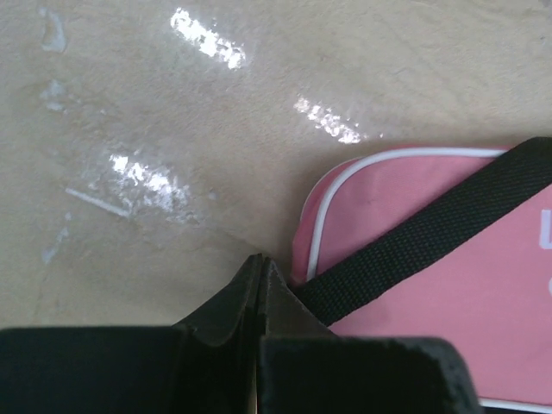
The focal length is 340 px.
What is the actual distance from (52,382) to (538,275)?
0.153m

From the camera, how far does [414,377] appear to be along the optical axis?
3.1 cm

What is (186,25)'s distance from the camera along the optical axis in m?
0.126

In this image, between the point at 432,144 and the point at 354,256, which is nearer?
the point at 354,256

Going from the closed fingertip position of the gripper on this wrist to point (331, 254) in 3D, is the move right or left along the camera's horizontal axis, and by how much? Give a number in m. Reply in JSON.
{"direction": "right", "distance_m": 0.026}

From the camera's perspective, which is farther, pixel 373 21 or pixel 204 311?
pixel 373 21

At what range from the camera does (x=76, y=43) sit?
0.124m

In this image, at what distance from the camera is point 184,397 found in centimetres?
4.0

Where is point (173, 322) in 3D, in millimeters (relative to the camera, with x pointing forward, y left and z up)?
(155, 50, -52)

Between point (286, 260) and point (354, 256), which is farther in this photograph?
point (286, 260)

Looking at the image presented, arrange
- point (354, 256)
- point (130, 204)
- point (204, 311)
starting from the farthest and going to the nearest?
point (130, 204) → point (354, 256) → point (204, 311)

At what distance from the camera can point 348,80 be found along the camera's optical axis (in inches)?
5.40

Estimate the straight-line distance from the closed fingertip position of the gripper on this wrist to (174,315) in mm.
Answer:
48

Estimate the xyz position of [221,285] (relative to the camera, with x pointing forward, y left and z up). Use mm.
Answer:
(153, 27, -35)

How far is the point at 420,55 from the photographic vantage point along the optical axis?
138mm

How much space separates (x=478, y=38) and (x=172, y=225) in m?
0.151

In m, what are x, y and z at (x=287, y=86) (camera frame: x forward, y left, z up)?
(0.135, -0.002, 0.050)

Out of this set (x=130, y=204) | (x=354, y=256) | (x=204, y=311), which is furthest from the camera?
(x=130, y=204)

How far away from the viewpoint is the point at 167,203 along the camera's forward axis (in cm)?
14.2

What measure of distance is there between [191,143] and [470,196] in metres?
0.108

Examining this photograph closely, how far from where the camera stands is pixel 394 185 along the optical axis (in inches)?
4.73

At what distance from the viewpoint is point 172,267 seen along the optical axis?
0.149m

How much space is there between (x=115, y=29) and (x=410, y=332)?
16.0 cm

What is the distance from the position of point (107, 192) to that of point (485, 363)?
0.168 m

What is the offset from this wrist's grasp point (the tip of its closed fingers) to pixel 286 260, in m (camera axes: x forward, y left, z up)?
(0.004, -0.011, 0.002)

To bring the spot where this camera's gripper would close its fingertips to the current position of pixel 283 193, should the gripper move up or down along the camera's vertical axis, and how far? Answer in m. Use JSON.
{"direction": "up", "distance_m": 0.031}

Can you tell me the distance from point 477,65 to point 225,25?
106 mm
